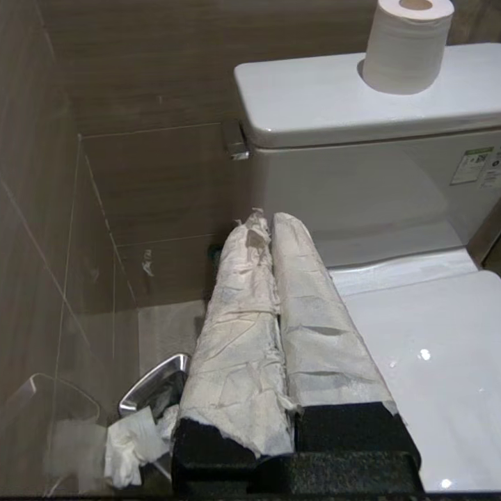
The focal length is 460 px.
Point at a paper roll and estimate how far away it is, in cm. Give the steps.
Position in the image: (407, 44)
Endpoints: (369, 34), (442, 52)
Apparent size = √((442 − 369)² + (52 − 34)²) = 75 px
Actual size ≈ 9.2 cm
Depth = focal length × actual size ÷ apparent size = 460 × 9.2 ÷ 75 = 56.4 cm
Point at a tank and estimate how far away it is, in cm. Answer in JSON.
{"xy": [396, 168], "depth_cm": 62.2}
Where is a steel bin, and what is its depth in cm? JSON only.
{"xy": [153, 382], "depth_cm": 83.3}
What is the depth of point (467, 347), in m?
0.675
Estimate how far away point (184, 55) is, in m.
0.718
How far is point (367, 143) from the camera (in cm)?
58.2
